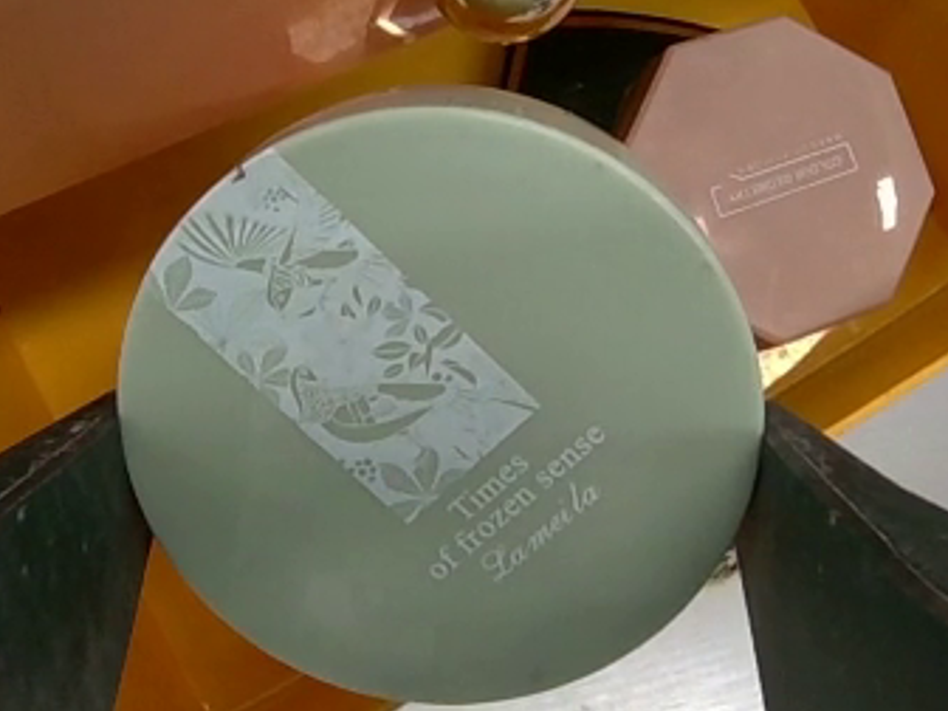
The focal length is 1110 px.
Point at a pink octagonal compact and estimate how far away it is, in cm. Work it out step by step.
Position in the image: (780, 170)
Endpoints: (704, 36), (887, 297)
Size in pixels = sqrt((887 - 704)**2 + (297 - 36)**2) = 319 px
Physical size ~ 6.3 cm
Distance = focal length * physical size / size in pixels = 1110 * 6.3 / 319 = 21.9 cm
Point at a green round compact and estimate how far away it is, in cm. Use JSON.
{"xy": [441, 393], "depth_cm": 12.6}
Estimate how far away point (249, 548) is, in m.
0.133
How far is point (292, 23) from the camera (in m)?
0.156
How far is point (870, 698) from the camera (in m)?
0.095
